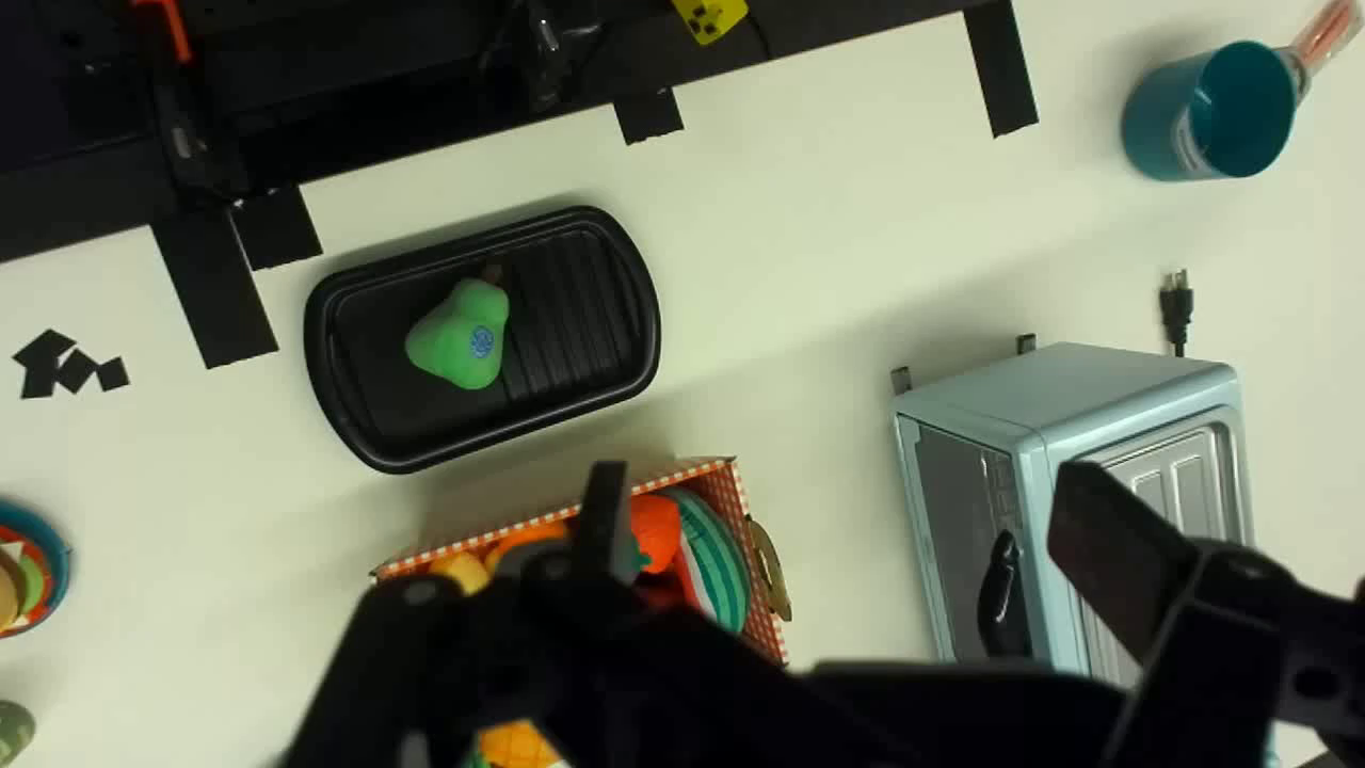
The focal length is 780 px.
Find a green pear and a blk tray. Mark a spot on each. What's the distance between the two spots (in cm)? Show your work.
Green pear: at (459, 336), depth ≈ 54.2 cm
Blk tray: at (565, 310), depth ≈ 61.7 cm
Difference in the image plane ≈ 6.7 cm
Depth difference = 61.7 - 54.2 = 7.5 cm
Straight-line distance = √(difference in the image plane² + depth difference²) = √(6.7² + 7.5²) = 10.1 cm
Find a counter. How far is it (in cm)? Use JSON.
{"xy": [779, 268], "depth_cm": 66.3}
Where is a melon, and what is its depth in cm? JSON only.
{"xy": [720, 571], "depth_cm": 55.0}
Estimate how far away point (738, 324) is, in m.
0.663
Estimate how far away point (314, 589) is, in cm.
61.2
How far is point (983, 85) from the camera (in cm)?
67.7
